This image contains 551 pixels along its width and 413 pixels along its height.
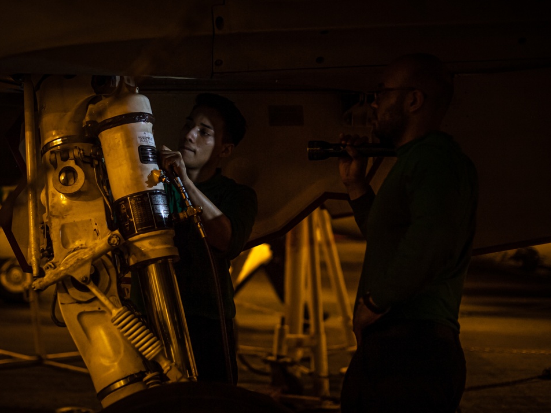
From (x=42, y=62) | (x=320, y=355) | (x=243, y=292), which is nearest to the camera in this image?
(x=42, y=62)

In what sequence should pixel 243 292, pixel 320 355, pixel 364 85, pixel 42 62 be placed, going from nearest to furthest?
pixel 42 62
pixel 364 85
pixel 320 355
pixel 243 292

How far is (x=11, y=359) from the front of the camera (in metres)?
4.60

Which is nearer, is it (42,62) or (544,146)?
(42,62)

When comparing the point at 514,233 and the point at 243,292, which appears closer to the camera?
the point at 514,233

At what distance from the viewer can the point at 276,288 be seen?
4.83 metres

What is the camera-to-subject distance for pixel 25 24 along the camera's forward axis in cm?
177

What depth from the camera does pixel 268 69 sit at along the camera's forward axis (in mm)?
1952

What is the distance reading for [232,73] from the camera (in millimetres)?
1949

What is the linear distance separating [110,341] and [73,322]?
14 cm

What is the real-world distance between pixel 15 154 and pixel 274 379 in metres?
2.23

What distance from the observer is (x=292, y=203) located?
255cm

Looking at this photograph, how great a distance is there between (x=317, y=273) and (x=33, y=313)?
73.3 inches

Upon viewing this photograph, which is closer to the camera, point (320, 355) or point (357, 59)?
point (357, 59)

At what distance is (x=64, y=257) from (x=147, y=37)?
2.26ft

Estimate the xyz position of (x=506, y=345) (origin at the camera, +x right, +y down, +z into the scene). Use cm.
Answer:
(199, 120, 543)

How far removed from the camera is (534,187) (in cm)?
232

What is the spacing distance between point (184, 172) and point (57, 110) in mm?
428

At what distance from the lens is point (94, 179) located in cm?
194

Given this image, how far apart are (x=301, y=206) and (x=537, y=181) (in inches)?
35.3

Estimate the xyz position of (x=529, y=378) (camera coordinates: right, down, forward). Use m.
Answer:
(1.69, 1.14, 4.19)

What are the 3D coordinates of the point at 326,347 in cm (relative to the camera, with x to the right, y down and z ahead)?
(31, 85, 382)

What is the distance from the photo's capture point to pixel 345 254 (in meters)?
8.96
